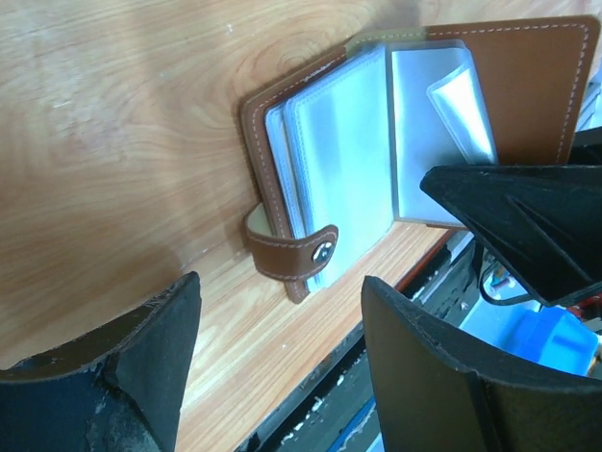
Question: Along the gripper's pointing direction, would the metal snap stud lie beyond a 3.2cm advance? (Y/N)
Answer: N.

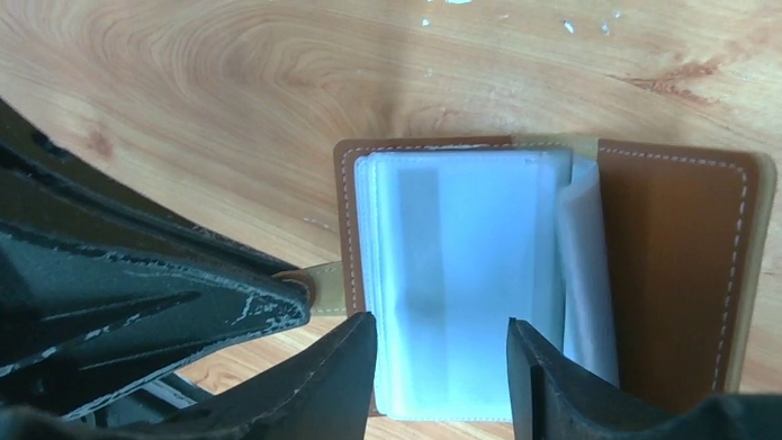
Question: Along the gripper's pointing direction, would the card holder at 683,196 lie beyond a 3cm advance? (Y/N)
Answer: N.

